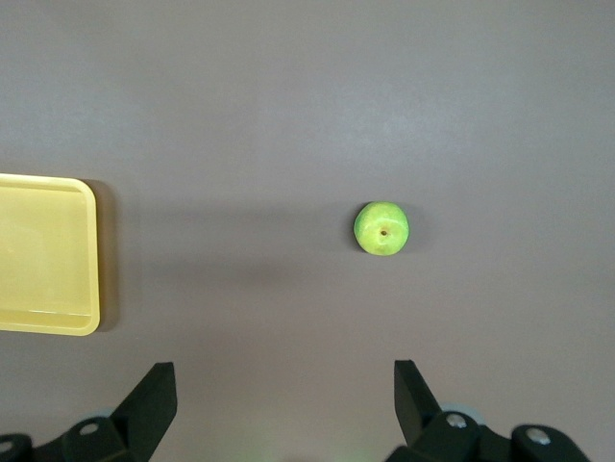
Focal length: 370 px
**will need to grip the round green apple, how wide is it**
80 mm, roughly.

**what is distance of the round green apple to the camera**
Somewhere near 533 mm.

